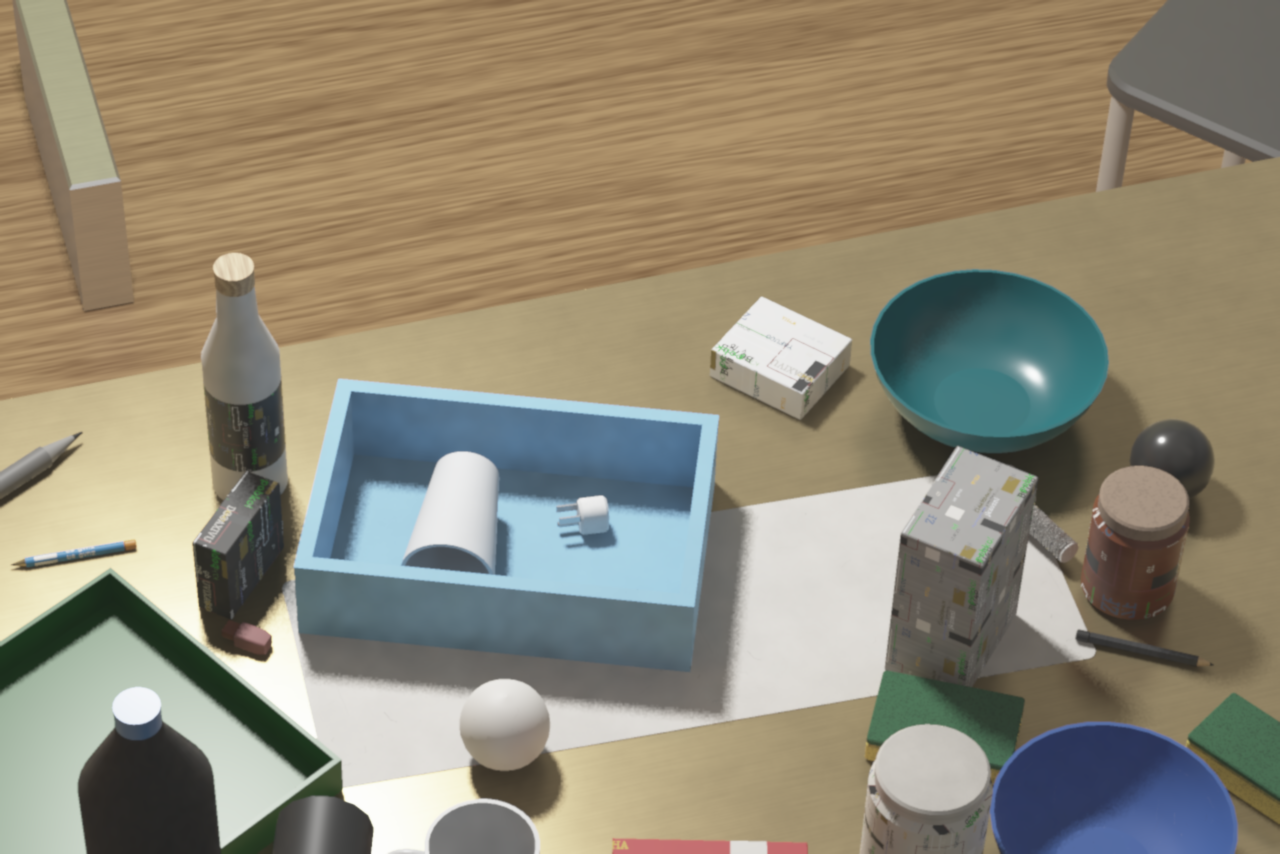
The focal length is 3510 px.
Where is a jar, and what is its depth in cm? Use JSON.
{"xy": [927, 794], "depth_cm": 240.3}
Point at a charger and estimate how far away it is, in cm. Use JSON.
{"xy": [587, 515], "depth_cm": 272.6}
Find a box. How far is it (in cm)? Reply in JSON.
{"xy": [960, 569], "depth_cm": 254.4}
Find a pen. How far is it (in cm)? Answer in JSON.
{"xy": [77, 553], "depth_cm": 271.3}
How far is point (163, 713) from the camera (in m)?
2.610
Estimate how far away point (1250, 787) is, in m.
2.567
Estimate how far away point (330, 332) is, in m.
4.222
